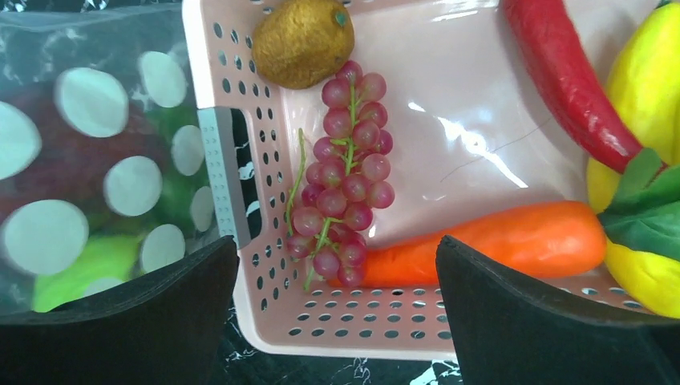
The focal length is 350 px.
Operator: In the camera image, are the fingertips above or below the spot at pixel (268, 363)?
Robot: In the camera image, the fingertips are above the spot at pixel (268, 363).
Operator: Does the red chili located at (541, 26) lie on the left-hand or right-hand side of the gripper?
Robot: I'm going with right.
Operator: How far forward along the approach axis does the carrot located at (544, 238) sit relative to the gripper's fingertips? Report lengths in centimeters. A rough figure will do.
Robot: Roughly 2 centimeters.
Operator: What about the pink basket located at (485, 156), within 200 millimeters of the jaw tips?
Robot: yes
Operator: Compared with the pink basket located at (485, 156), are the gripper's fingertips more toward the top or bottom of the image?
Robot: The gripper's fingertips are nearer the bottom of the image than the pink basket located at (485, 156).
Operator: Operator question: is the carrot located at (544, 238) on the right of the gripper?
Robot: yes
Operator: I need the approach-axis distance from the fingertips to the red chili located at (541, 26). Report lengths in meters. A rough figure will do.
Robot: Estimated 0.10 meters.
